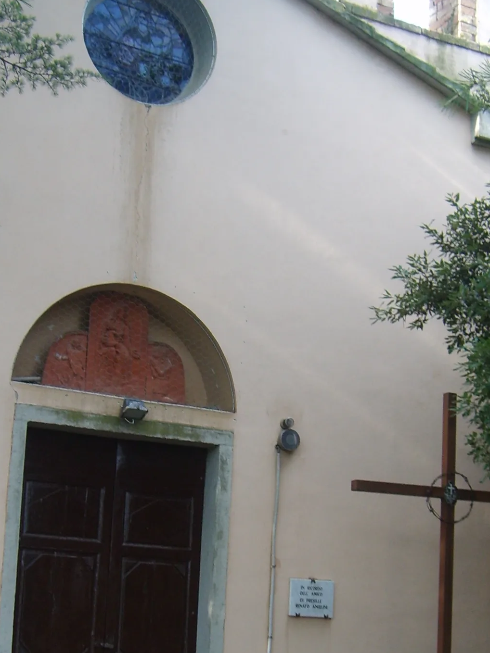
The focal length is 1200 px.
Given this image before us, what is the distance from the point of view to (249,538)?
7.92 m

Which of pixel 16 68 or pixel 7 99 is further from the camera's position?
pixel 7 99

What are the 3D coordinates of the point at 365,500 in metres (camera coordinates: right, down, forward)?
(0.85, 1.22, 8.43)

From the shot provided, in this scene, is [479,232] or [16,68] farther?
[479,232]

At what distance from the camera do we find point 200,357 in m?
8.23

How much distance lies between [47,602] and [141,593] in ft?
2.14

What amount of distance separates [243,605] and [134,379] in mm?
1655

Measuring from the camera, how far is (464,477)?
27.0 feet

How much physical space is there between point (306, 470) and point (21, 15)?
13.1 ft

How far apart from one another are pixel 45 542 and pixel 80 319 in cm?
147

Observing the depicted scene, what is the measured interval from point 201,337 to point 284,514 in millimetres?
1320

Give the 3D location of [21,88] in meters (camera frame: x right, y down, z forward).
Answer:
(-1.19, -1.26, 6.44)

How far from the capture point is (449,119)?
31.0ft

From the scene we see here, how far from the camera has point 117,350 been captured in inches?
311

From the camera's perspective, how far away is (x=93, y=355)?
25.7ft

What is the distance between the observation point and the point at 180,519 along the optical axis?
805cm

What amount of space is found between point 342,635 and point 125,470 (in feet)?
6.18

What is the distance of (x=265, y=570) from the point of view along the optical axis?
26.0 ft

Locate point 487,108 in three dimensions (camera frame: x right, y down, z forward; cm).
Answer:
(157, -141, 799)

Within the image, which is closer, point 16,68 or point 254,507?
point 16,68

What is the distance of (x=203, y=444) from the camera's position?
314 inches
